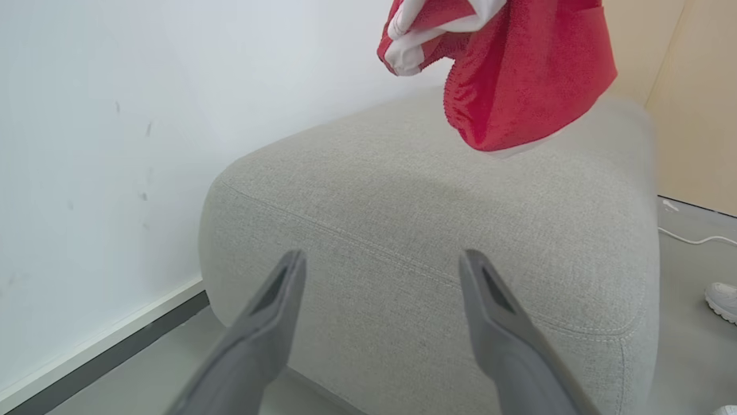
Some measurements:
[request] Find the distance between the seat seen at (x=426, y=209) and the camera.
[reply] about 42.3 centimeters
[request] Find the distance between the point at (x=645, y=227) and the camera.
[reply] about 45.4 centimeters
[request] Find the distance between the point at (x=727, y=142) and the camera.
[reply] about 121.5 centimeters
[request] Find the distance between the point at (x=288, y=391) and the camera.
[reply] about 57.7 centimeters
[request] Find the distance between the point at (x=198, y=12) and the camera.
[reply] about 57.2 centimeters
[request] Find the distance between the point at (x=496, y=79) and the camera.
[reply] about 28.6 centimeters
